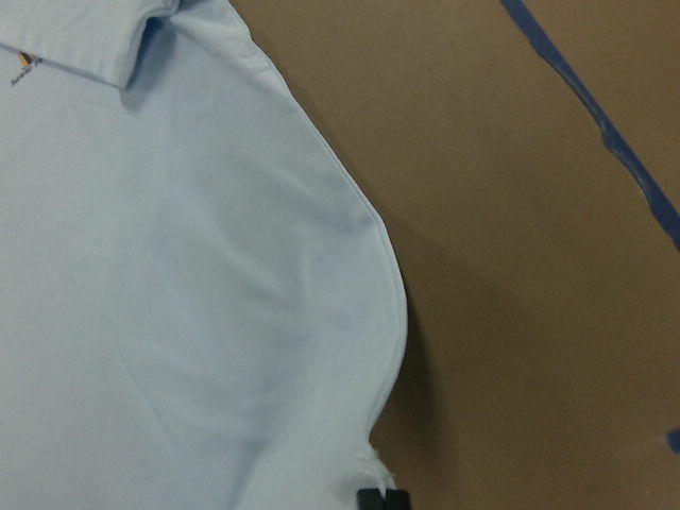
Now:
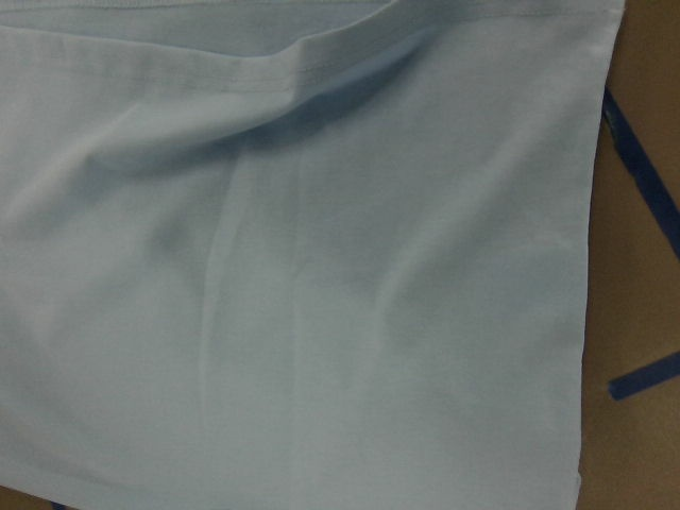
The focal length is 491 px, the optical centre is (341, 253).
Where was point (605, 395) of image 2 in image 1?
[661, 445]
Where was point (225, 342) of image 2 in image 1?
[289, 389]
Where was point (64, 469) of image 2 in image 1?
out of view
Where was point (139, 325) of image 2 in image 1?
[209, 372]
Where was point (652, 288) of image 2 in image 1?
out of view
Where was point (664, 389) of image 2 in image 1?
out of view
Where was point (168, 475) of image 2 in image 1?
out of view
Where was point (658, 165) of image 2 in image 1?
out of view
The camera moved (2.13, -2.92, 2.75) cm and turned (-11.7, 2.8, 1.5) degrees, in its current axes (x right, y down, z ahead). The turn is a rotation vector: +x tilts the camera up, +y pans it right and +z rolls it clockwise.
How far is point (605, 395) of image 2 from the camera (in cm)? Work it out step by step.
Match in image 1: (661, 445)
Lens distortion: small
Without the rotation = (661, 445) rotated by (11.7, -2.8, -1.5) degrees = (615, 325)
Disparity in y = 325 - 395 = -70 px
Pixels from centre = 325 - 253 = 72 px
Depth = (focal length * move down - pixels from centre * move ahead) / disparity = (491 * (-2.92) - 72 * 2.75) / (-70) = (-1433.72 - 198) / (-70) = -1631.72 / (-70) = 23.3 cm
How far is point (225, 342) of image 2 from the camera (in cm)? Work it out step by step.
Match in image 1: (289, 389)
Lens distortion: small
Without the rotation = (289, 389) rotated by (11.7, -2.8, -1.5) degrees = (269, 288)
Disparity in y = 288 - 342 = -54 px
Pixels from centre = 288 - 253 = 35 px
Depth = (focal length * move down - pixels from centre * move ahead) / disparity = (491 * (-2.92) - 35 * 2.75) / (-54) = (-1433.72 - 96.25) / (-54) = -1529.97 / (-54) = 28.3 cm
